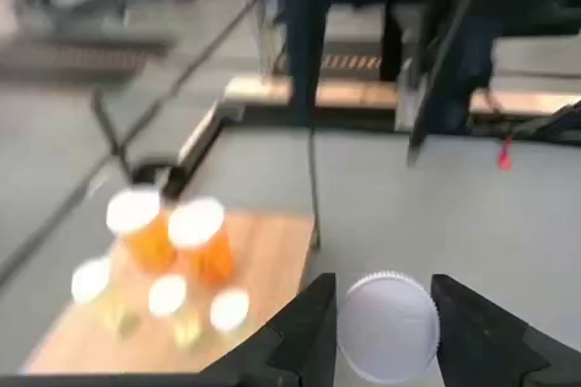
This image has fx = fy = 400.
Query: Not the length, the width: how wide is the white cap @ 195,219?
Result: 4.8 cm.
